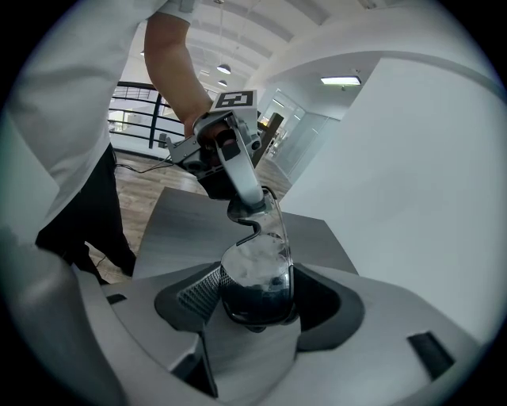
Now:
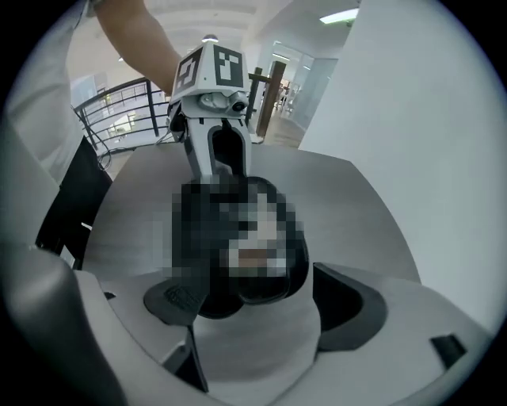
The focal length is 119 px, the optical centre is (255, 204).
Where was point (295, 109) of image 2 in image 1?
[279, 153]
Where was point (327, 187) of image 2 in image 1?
[308, 245]
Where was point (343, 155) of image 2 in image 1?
[318, 213]
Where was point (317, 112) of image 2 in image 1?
[303, 173]
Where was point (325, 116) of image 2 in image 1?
[309, 179]
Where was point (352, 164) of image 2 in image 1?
[326, 223]
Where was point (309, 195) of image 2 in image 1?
[298, 252]
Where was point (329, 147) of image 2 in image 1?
[308, 204]
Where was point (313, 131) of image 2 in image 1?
[297, 188]
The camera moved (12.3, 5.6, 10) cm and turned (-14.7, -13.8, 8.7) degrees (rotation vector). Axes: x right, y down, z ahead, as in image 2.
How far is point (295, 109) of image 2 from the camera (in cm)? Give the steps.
In image 1: (279, 153)
Lens distortion: too large to triangulate
Estimated depth ≈ 328.3 cm
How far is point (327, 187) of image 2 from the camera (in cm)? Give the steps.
In image 1: (308, 245)
Lens distortion: too large to triangulate
Estimated depth ≈ 26.8 cm
